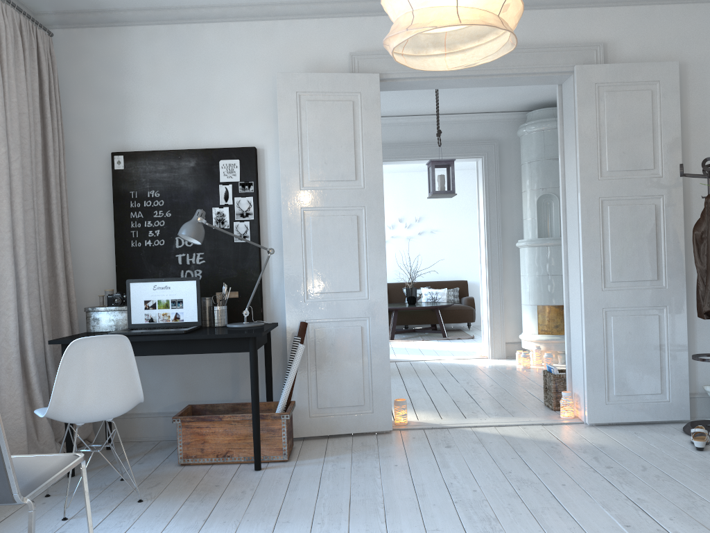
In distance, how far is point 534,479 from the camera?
10.1 feet

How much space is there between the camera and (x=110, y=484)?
323 centimetres

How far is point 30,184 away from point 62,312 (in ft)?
2.59

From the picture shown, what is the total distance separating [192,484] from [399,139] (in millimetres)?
4917

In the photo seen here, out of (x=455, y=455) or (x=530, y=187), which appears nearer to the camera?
(x=455, y=455)

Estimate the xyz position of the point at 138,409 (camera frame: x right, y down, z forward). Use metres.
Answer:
(-1.45, 0.88, 4.10)

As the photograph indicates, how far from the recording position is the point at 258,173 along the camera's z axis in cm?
408

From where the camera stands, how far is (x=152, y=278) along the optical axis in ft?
12.2

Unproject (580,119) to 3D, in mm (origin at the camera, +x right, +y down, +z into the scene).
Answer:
(1460, -1026, 3977)

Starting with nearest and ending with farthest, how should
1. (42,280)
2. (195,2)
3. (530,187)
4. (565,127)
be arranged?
1. (42,280)
2. (195,2)
3. (565,127)
4. (530,187)

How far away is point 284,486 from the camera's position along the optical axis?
3.11 m

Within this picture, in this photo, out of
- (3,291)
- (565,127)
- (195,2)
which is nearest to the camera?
(3,291)

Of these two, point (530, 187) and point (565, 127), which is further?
point (530, 187)

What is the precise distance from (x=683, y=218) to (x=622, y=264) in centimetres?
54

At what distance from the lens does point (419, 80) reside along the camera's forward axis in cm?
408

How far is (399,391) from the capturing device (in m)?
5.39

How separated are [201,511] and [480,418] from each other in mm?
2155

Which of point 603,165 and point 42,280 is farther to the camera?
point 603,165

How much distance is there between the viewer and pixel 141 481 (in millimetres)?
3266

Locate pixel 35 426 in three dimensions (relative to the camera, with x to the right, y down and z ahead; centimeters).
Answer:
(-181, 84, 347)

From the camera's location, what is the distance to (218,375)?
13.4ft

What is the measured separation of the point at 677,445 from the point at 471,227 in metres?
7.76

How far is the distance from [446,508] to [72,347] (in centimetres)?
182
